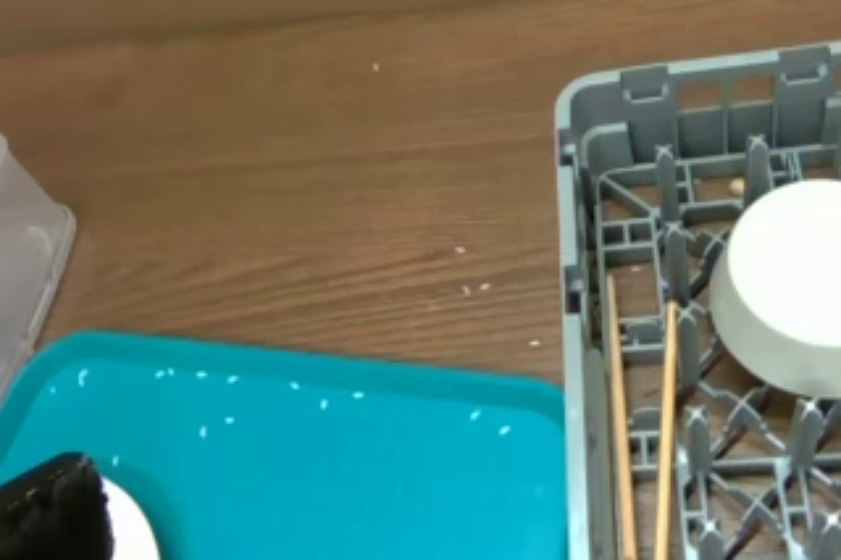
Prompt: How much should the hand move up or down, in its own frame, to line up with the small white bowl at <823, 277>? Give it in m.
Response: Down 0.145 metres

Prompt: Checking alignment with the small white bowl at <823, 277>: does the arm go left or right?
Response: Right

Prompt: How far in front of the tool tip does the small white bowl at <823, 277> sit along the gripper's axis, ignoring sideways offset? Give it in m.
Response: 0.300 metres

